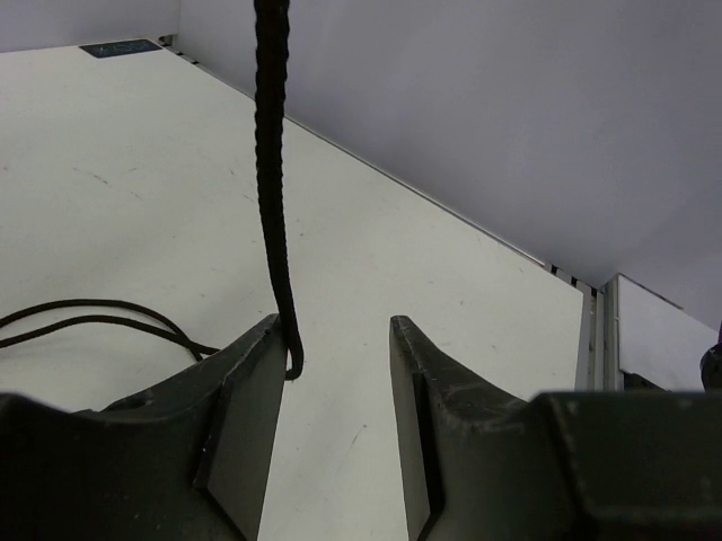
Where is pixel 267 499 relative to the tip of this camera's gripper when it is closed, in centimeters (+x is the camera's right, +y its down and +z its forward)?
(-4.4, 11.5, 10.8)

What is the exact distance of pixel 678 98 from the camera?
47.0 cm

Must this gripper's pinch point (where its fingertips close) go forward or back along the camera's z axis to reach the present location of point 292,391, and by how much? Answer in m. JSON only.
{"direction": "forward", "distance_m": 0.165}

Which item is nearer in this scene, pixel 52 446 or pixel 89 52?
pixel 52 446

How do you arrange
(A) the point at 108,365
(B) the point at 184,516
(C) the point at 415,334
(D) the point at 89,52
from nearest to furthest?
1. (B) the point at 184,516
2. (C) the point at 415,334
3. (A) the point at 108,365
4. (D) the point at 89,52

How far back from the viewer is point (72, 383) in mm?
267

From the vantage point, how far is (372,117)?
620 mm

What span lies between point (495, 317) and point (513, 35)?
325mm

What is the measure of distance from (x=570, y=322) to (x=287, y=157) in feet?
1.239

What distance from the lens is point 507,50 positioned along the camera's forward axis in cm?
51.3

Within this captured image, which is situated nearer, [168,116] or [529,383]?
[529,383]

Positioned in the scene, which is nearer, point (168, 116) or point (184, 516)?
point (184, 516)

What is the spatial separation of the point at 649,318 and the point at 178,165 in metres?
0.581

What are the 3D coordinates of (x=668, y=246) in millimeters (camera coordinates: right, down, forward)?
(397, -36, 550)

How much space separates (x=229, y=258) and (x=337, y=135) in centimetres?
34.2

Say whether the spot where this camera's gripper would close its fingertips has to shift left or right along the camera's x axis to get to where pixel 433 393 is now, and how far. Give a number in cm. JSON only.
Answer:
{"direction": "right", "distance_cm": 2.0}

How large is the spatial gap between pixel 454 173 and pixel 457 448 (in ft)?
1.962

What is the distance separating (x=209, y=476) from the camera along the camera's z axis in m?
0.074

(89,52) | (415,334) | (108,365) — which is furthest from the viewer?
(89,52)

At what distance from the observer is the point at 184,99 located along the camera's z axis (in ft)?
1.805

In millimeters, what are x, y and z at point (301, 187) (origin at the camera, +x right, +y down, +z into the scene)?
(-57, -98, 499)

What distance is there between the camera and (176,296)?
338 millimetres

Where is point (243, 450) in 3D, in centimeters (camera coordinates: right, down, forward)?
(-2.4, 3.8, 9.5)

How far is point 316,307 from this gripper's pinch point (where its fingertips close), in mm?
231

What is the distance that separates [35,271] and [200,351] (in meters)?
0.131

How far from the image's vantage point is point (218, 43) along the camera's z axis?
0.667 m

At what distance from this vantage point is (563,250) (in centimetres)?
60.1
